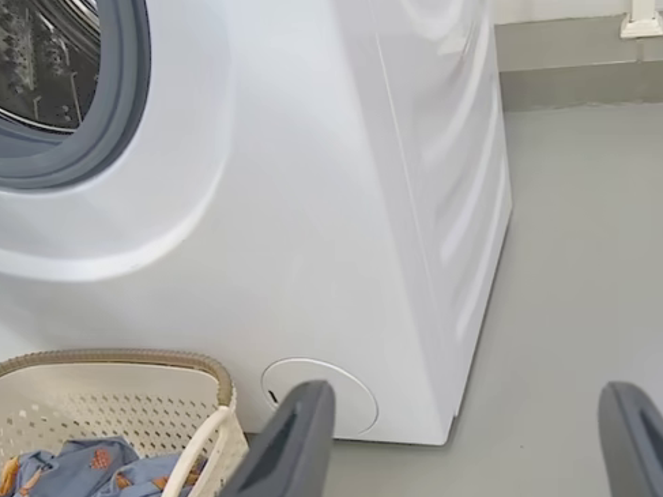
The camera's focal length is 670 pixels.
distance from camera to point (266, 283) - 20 in.
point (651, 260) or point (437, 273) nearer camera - Point (437, 273).
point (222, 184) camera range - 18 in.
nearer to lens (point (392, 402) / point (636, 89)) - Point (392, 402).
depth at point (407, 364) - 20 in.
